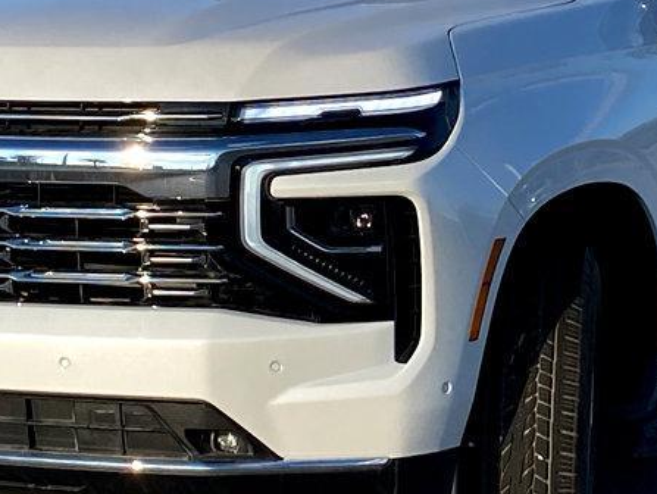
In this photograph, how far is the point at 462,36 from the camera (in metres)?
4.29

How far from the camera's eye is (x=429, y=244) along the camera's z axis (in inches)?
160

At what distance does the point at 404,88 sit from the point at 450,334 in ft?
1.65

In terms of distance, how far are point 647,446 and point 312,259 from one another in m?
1.25

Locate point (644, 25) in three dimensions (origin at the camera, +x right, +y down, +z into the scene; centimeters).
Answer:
(77, -54, 496)

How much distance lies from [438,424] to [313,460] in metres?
0.26

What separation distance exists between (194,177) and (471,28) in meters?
0.74

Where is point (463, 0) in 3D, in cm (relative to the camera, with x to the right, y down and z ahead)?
(30, -55, 455)

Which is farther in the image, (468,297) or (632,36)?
(632,36)

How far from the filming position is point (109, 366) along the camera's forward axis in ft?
13.2

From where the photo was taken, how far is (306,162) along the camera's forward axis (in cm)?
400

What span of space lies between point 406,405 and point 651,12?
4.72 ft

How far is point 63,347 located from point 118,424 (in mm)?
195

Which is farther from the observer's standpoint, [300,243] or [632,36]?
[632,36]

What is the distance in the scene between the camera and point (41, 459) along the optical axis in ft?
13.6

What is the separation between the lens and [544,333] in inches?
174

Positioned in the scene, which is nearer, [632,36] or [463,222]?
[463,222]

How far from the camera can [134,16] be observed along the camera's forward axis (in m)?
4.37

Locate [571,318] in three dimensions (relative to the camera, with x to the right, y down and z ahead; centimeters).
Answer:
(53, 16, 446)

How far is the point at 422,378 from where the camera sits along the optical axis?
4.10 metres

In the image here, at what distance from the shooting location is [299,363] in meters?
4.05
